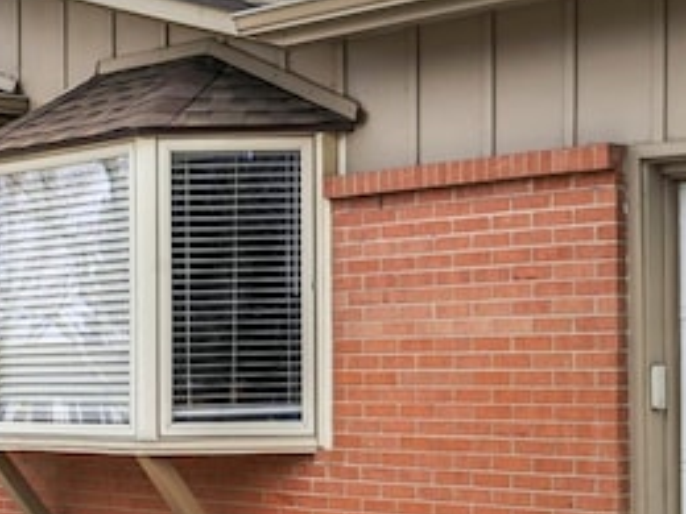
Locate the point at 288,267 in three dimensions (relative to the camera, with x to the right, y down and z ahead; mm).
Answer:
(-227, 44, 6657)

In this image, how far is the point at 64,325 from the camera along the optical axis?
694 centimetres

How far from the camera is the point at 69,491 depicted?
774 centimetres

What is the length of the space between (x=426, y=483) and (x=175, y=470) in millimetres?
1102

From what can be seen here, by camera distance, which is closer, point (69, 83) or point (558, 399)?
point (558, 399)

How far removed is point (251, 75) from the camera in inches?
280

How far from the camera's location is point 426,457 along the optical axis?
6.32m

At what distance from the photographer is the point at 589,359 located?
5868 mm

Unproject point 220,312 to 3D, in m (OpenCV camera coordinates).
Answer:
(-0.51, 0.23, 6.58)

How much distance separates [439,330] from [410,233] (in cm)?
41

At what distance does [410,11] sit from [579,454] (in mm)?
1773

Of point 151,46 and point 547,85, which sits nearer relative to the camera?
point 547,85

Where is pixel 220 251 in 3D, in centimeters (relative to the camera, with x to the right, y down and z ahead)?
(-51, -2, 661)

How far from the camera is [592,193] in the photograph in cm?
589

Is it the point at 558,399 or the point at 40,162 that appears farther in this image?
the point at 40,162

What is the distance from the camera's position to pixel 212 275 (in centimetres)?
659

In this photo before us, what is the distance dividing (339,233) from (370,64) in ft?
2.33

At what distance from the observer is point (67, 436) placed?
22.6ft

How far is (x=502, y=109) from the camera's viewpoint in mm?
6218

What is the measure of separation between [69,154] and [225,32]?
0.88 meters

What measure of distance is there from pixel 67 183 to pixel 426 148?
164 cm
